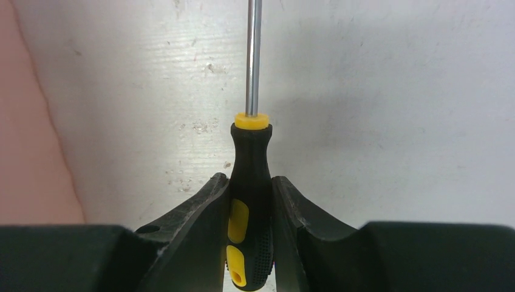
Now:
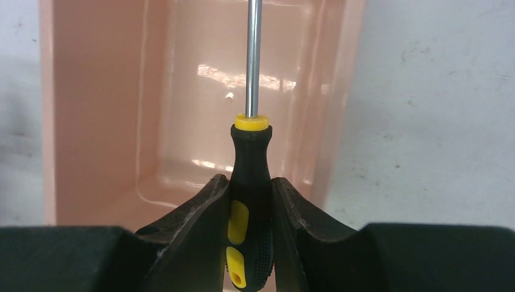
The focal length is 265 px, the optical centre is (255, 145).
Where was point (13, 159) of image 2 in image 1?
out of view
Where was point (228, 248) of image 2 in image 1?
moved
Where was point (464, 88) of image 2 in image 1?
[282, 26]
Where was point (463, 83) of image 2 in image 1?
[278, 18]
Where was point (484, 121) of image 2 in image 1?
[326, 71]
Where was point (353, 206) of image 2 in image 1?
hidden
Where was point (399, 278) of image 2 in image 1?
on the gripper
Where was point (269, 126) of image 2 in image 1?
moved
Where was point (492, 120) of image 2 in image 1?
[338, 66]
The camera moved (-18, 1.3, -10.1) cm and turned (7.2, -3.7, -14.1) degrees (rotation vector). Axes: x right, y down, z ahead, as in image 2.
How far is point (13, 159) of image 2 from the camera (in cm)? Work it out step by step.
In image 1: out of view, so can't triangulate
Depth ≈ 37.7 cm
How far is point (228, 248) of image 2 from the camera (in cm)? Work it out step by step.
In image 1: it moved, so can't triangulate
Depth ≈ 13.1 cm
